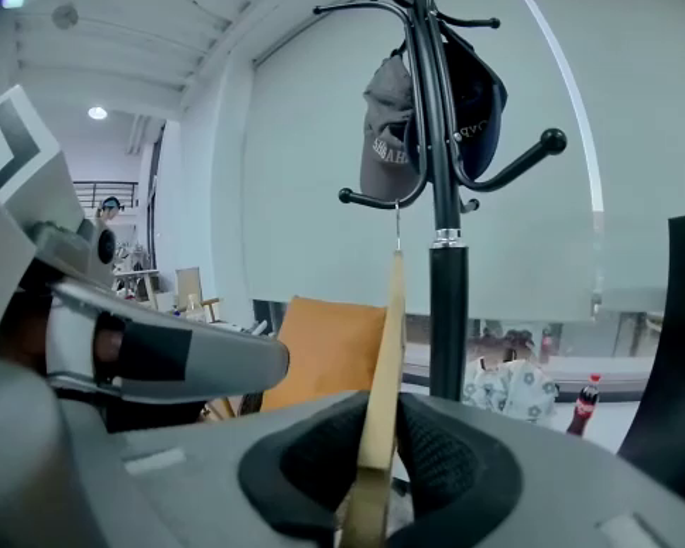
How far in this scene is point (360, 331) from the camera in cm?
57.3

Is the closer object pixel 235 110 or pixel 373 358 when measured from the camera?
pixel 373 358

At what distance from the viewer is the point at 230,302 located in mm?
1335

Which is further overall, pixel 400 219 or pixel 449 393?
pixel 400 219

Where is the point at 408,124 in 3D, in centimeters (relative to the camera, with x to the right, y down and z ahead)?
(8.6, -21.7, 26.4)

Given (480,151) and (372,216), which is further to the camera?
(372,216)

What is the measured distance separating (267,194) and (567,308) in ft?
4.719

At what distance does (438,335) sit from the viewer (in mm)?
238

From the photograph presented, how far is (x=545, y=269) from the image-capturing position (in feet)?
1.456

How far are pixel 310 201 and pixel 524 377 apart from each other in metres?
1.109

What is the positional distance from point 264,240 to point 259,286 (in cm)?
28.0

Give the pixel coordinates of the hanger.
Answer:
[379, 407]

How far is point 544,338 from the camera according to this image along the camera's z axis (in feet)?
2.389

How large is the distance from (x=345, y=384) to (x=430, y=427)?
1.664ft

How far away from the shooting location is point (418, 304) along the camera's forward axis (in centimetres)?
69.8

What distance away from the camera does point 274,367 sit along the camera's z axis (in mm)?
103

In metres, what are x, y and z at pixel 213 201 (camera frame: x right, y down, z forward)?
(-0.804, -0.448, 1.247)

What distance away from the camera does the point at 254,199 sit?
127.2 cm
